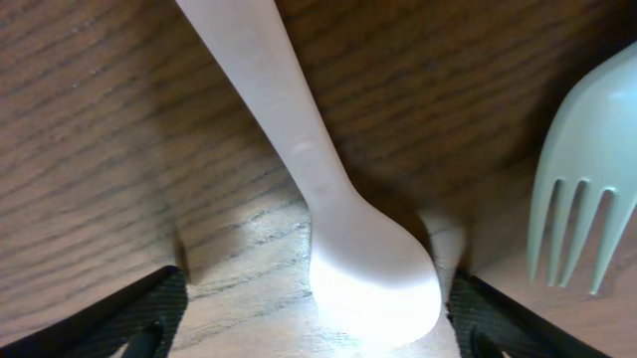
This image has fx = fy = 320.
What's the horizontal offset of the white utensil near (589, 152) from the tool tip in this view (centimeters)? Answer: 6.2 centimeters to the right
